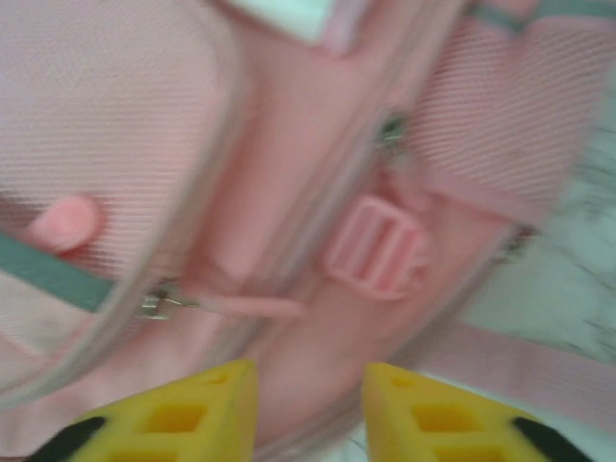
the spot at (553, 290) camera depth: 16.8 cm
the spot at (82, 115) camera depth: 10.0 cm
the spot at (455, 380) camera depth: 16.3 cm
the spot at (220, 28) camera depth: 10.5 cm
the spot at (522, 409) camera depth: 15.7 cm
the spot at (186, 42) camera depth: 10.4 cm
